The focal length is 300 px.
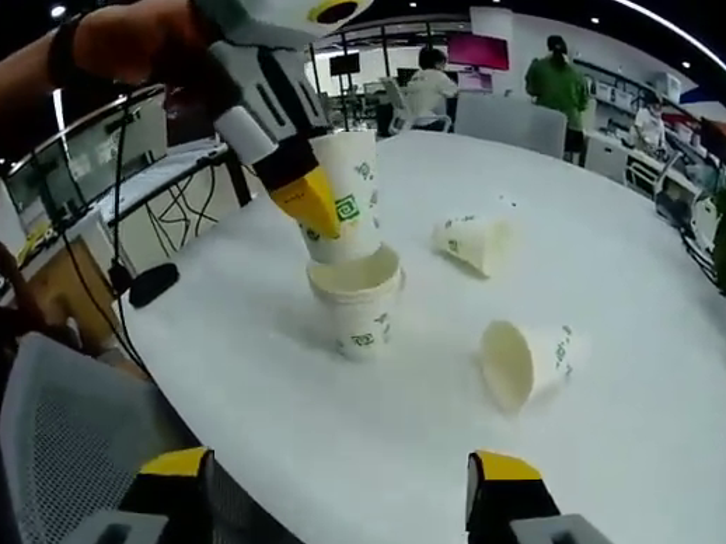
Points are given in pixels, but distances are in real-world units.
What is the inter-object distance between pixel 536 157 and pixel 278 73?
973mm

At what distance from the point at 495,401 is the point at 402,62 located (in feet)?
17.664

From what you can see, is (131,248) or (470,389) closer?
(470,389)

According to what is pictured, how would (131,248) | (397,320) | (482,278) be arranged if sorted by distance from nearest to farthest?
(397,320) → (482,278) → (131,248)

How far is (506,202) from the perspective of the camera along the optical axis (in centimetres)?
52.4

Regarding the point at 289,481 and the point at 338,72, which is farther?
the point at 338,72

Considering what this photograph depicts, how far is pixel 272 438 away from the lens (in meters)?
0.209

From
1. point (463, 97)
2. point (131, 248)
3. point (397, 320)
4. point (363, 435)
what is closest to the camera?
point (363, 435)

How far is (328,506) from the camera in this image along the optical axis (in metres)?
0.162

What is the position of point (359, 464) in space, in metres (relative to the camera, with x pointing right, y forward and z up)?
(0.000, 0.189, -0.146)

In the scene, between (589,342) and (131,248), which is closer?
(589,342)

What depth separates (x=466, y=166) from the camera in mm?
704

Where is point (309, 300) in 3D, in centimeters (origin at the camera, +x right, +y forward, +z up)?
(-6.4, 34.2, -3.4)

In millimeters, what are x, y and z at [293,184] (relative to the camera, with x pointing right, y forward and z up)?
(-36, 148, 47)

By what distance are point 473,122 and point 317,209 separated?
1095 mm

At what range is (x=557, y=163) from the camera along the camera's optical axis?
0.793 metres

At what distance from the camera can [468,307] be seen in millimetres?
313

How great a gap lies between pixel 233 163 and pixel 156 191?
26.9 centimetres

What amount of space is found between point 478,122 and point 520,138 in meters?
0.172

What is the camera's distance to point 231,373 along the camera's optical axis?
0.868 feet

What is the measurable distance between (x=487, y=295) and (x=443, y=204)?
24.7cm

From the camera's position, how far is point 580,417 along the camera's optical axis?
19.1 centimetres

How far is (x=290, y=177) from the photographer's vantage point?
0.480ft
